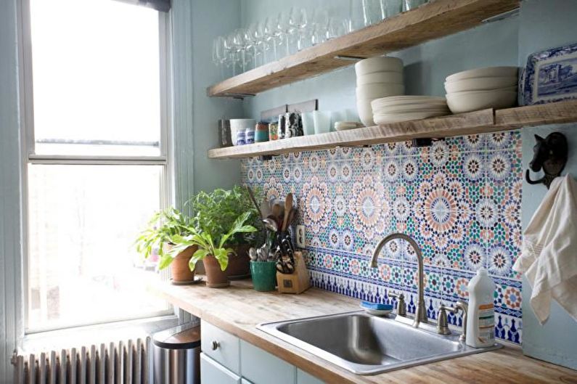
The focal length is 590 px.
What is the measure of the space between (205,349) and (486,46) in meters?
1.74

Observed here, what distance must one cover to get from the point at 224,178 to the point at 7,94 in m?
1.29

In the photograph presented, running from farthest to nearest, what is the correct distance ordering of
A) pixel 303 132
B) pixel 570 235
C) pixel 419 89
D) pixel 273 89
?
pixel 273 89 → pixel 303 132 → pixel 419 89 → pixel 570 235

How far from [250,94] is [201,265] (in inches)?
41.4

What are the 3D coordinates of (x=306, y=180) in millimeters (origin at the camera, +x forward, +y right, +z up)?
(3059, 95, 61)

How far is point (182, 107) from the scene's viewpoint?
347cm

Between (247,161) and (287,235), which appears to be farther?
(247,161)

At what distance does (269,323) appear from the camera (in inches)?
89.3

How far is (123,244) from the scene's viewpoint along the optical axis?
11.0ft

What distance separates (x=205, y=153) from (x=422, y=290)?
5.89 feet

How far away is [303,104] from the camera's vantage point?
3.04 m

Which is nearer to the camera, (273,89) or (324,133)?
(324,133)

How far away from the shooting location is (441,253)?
2271 millimetres

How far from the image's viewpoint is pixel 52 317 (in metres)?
3.16

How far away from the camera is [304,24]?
2.68 metres

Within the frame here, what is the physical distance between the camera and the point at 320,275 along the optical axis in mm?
2977

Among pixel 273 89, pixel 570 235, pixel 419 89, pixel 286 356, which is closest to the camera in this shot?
pixel 570 235

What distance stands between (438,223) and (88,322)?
6.65 ft

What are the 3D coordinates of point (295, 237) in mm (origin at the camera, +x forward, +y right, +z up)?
(3160, 35, -243)

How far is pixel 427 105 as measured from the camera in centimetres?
193

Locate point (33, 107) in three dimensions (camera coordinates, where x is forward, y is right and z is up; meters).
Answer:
(3.09, -1.34, 0.45)

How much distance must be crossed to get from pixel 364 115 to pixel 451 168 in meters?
0.39

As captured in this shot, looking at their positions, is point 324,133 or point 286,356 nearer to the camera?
point 286,356
